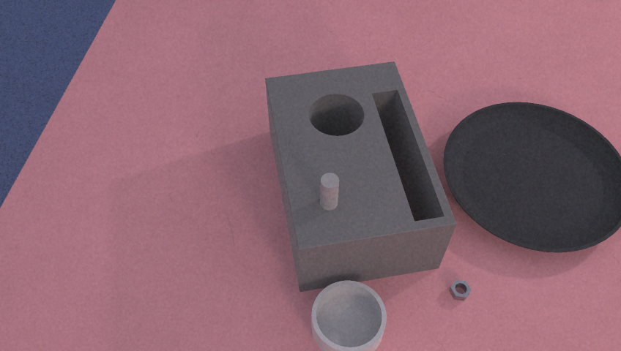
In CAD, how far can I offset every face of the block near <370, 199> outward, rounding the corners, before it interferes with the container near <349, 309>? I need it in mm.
6 mm
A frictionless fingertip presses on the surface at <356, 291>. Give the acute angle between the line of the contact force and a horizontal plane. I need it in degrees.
1 deg
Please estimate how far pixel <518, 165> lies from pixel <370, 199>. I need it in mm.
166 mm
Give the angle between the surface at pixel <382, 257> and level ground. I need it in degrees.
90 deg
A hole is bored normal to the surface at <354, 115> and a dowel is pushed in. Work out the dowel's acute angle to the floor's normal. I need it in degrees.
90 deg
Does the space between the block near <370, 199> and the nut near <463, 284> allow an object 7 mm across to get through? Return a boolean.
true
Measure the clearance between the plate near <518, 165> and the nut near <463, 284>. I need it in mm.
43 mm
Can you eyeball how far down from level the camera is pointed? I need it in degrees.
55 deg
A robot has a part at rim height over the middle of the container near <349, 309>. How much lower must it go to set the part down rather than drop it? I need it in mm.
16 mm
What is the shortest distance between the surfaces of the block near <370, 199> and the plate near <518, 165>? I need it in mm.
25 mm
